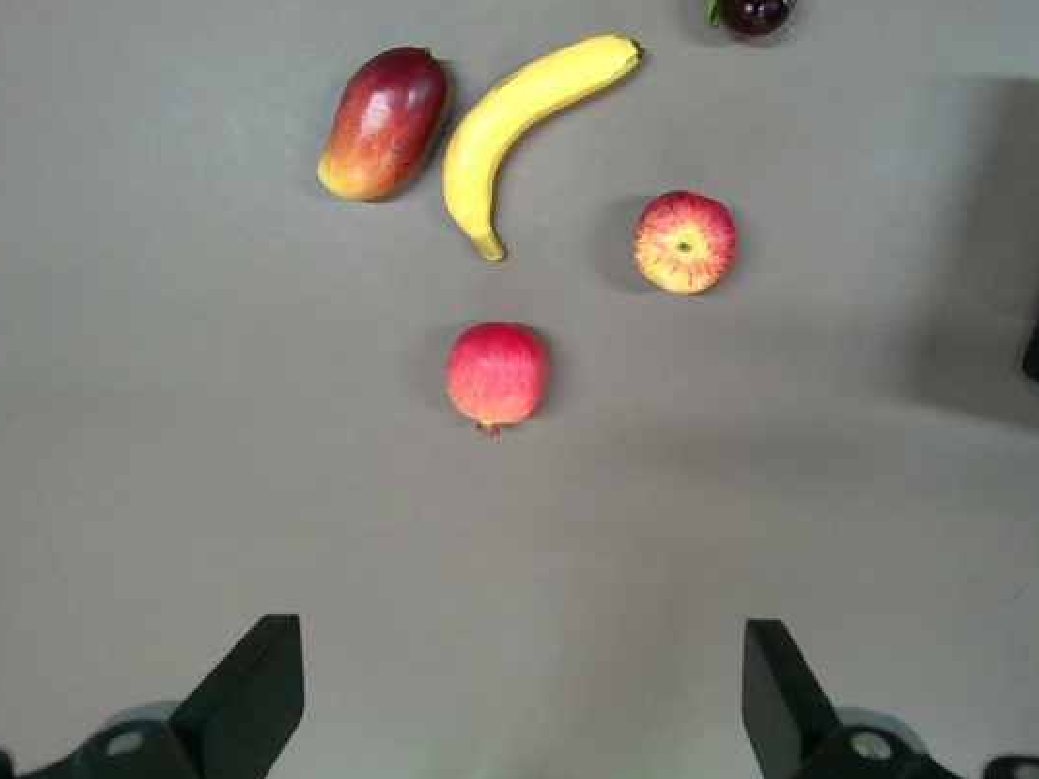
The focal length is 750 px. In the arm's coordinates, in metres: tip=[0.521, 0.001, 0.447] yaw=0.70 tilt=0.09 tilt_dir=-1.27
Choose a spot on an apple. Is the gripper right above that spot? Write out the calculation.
Apple: pixel (681, 241)
Going straight down, the gripper lands at: (576, 356)
Offset right in the image: about 0.077 m
Offset up in the image: about 0.091 m
Image right, in the arm's axes = (cos(yaw), sin(yaw)) = (cos(0.70), sin(0.70)) = (0.765, 0.644)
Image up, in the arm's axes = (-sin(yaw), cos(yaw)) = (-0.644, 0.765)
Move = offset right * image right + offset up * image up = 0.077 * (0.765, 0.644) + 0.091 * (-0.644, 0.765) = (0.000, 0.119) m
Goal = tip + move = (0.521, 0.001) + (0.000, 0.119) = (0.521, 0.120) m
Length of the move = sqrt(0.000^2 + 0.119^2) = 0.119 m
Lined up (within 0.02 m)? 0.119 >= 0.02, so no
